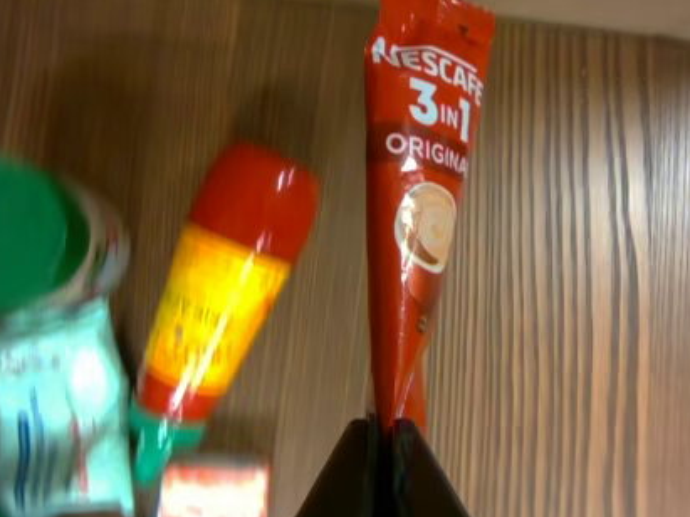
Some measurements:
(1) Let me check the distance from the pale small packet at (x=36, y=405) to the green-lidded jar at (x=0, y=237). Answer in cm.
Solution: 10.1
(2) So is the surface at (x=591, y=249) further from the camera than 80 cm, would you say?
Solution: nope
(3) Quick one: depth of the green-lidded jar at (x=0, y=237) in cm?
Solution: 23.5
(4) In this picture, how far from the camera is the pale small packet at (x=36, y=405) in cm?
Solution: 29.0
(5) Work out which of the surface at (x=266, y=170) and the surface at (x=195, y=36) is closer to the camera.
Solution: surface at (x=266, y=170)
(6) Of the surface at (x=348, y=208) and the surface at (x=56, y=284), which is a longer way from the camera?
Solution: surface at (x=348, y=208)
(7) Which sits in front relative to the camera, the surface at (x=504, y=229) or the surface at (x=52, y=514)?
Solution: surface at (x=52, y=514)
